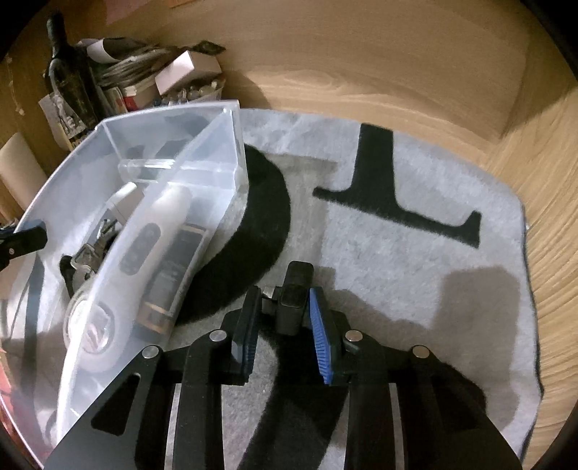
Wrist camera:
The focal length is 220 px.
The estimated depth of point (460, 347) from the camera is 0.104m.
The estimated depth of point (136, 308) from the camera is 0.088m.
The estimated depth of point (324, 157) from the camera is 0.208m.
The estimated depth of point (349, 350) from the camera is 0.073m.
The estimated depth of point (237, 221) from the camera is 0.168m.
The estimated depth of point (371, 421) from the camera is 0.040m.
